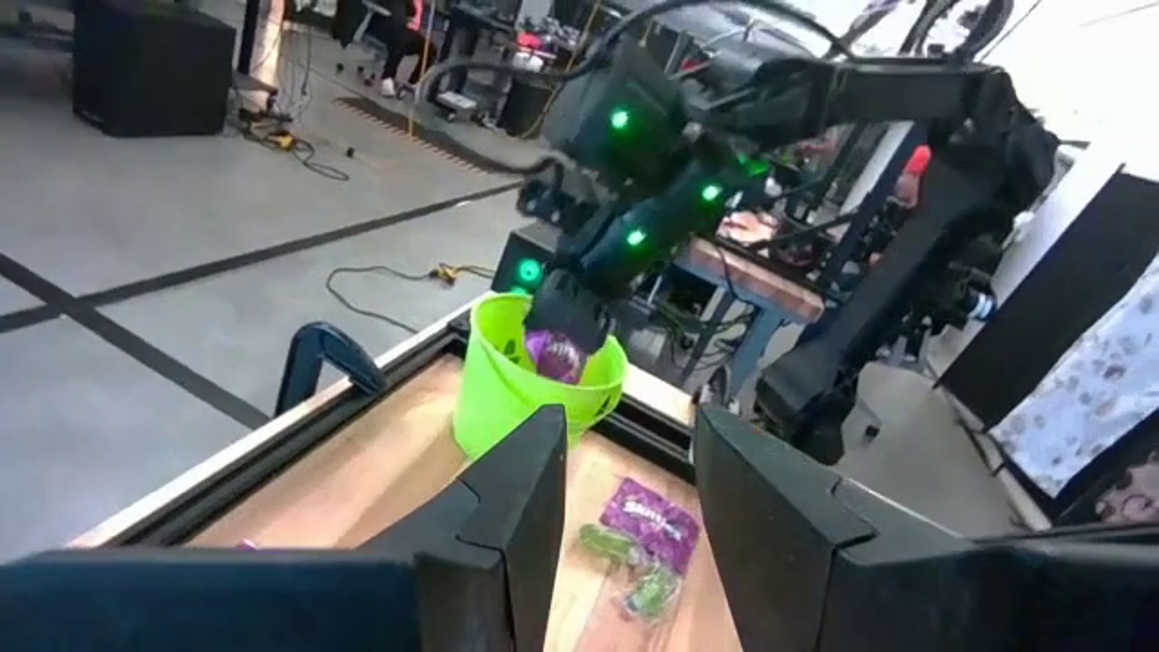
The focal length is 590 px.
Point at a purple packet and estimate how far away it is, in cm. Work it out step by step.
Position in the image: (641, 515)
Endpoints: (612, 496), (692, 549)
Span in pixels = √((692 − 612)² + (549 − 496)²) = 96 px
Physical span ≈ 8.4 cm
Distance from the camera = focal length × physical span ÷ span in pixels = 590 × 8.4 ÷ 96 = 51.6 cm
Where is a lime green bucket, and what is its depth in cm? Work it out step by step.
Position in the image: (504, 390)
Endpoints: (463, 371), (618, 398)
Span in pixels = √((618 − 463)² + (398 − 371)²) = 157 px
Physical span ≈ 13.2 cm
Distance from the camera = focal length × physical span ÷ span in pixels = 590 × 13.2 ÷ 157 = 49.6 cm
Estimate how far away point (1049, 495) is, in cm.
305.5
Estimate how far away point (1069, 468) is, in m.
3.051
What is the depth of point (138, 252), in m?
2.054
